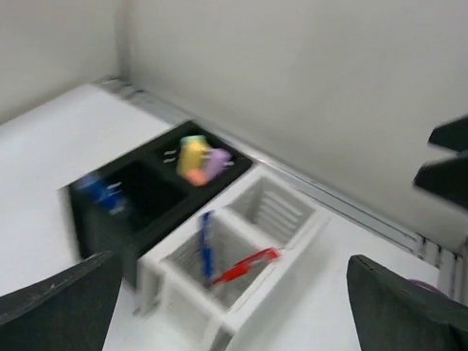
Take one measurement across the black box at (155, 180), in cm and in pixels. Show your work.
Physical span ~ 21.3 cm
Opposite edges: (81, 256), (205, 130)
Span in pixels = sqrt((205 - 81)**2 + (256 - 130)**2) = 177 px
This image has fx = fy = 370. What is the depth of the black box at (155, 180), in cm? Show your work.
Depth = focal length * physical span / span in pixels = 370 * 21.3 / 177 = 44.5 cm
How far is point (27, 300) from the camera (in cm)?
9.3
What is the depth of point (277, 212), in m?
0.458
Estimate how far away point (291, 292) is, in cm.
49.5
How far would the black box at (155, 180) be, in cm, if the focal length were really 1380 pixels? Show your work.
Depth = focal length * physical span / span in pixels = 1380 * 21.3 / 177 = 166.1 cm
